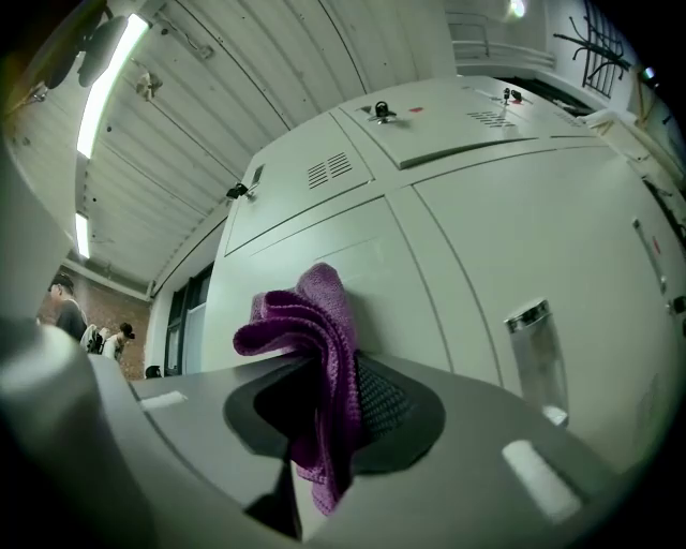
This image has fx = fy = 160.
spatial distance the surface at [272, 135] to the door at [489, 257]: 1805 mm.
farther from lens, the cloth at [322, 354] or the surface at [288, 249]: The surface at [288, 249].
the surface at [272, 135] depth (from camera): 1174 mm.
